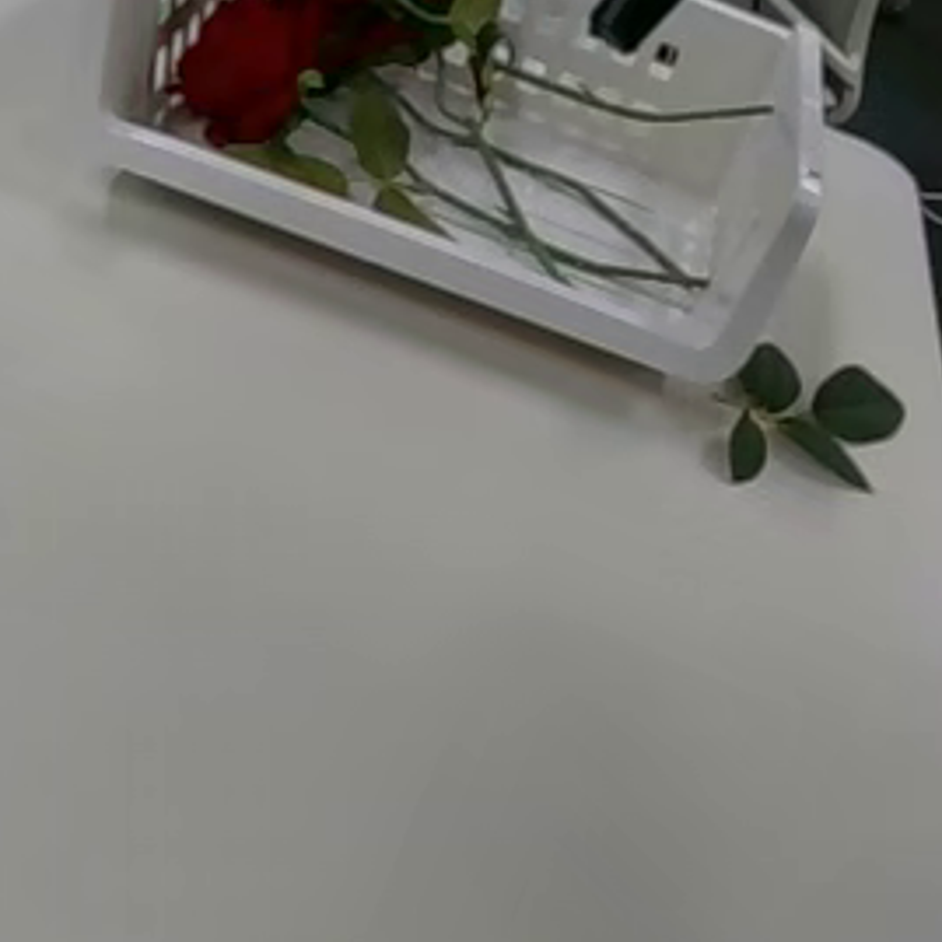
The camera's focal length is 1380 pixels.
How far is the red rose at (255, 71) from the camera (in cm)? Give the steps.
Physical span: about 5.9 cm
Opposite edges: (195, 47), (299, 89)
Span in pixels = sqrt((299 - 195)^2 + (89 - 47)^2) = 112 px
Distance = focal length * physical span / span in pixels = 1380 * 5.9 / 112 = 72.7 cm
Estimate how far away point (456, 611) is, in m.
0.56
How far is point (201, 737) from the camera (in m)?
0.48
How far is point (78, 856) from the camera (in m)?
0.43
